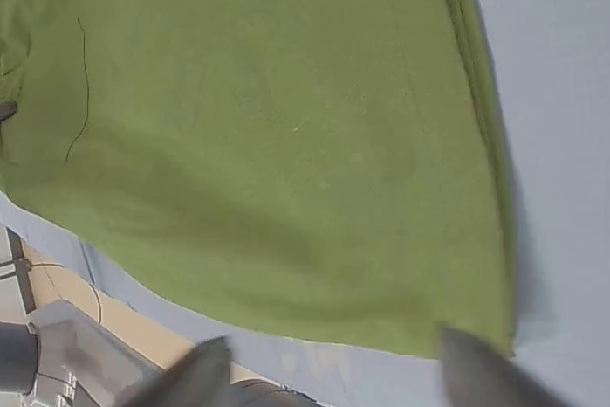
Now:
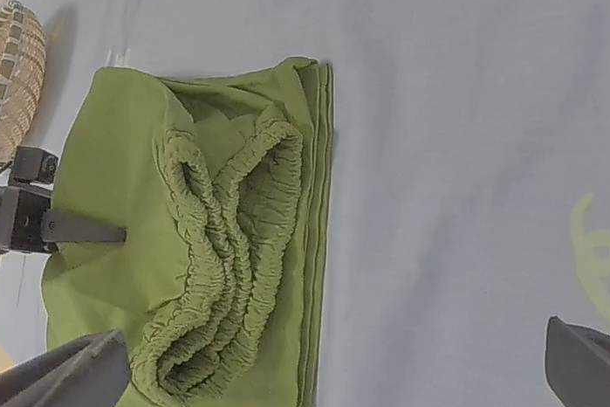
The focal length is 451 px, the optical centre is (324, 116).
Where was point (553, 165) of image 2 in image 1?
out of view
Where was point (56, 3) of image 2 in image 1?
out of view
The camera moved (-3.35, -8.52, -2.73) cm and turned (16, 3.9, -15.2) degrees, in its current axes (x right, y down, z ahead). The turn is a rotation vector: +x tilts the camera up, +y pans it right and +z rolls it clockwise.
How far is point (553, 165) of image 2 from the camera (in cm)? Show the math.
Match in image 1: out of view, so can't triangulate
Depth: about 18.8 cm
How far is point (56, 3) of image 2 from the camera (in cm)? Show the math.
Match in image 1: out of view, so can't triangulate
Depth: about 70.7 cm
